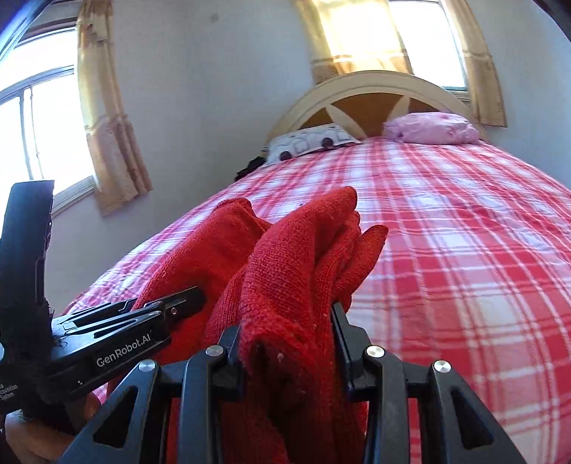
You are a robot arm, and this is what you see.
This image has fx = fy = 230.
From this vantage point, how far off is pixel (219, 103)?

194 centimeters or so.

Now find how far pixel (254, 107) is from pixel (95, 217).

Looks like 157 centimeters.

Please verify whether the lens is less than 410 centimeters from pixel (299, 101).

yes

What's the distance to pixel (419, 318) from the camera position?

20 centimeters from the camera.

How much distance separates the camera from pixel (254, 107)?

That's 186 centimeters.

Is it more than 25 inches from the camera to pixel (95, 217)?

yes

